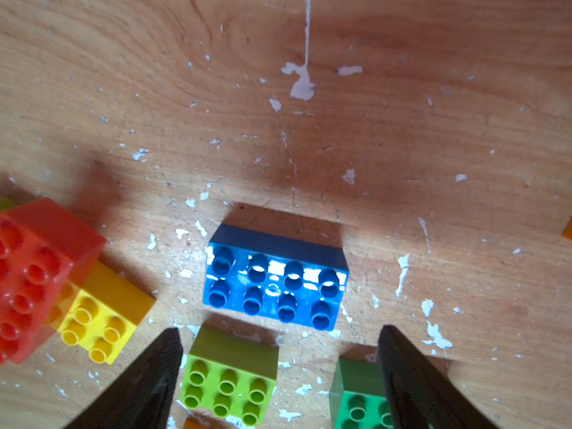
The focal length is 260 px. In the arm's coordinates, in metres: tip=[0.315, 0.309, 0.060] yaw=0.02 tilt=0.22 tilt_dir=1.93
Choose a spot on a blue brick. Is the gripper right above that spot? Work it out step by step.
Blue brick: at (276, 285)
Going straight down, the gripper lands at: (287, 301)
Error right in the image: about -0.005 m
Error up in the image: about 0.006 m
Image right, in the arm's axes = (cos(yaw), sin(yaw)) = (cos(0.02), sin(0.02)) = (1.000, 0.020)
Image up, in the arm's axes = (-sin(yaw), cos(yaw)) = (-0.020, 1.000)
Move = error right * image right + error up * image up = -0.005 * (1.000, 0.020) + 0.006 * (-0.020, 1.000) = (-0.005, 0.006) m
Target = tip + move = (0.315, 0.309) + (-0.005, 0.006) = (0.310, 0.315) m
Length of the move = sqrt((-0.005)^2 + 0.006^2) = 0.008 m
Lined up (within 0.02 m)? 0.008 < 0.02, so yes
